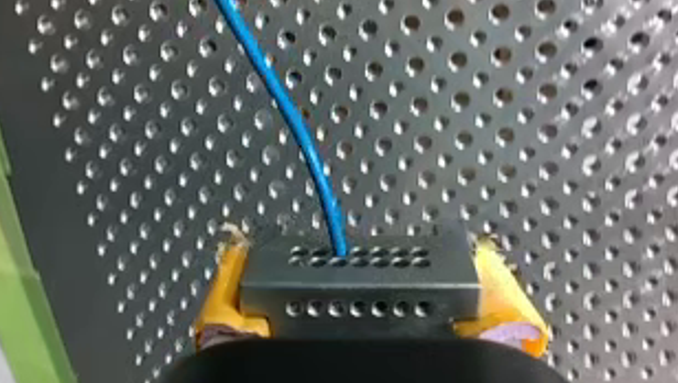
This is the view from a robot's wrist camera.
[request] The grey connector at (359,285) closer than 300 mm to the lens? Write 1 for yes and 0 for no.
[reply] 1
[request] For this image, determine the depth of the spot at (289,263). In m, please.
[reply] 0.127 m
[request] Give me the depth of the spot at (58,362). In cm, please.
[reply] 43.2 cm
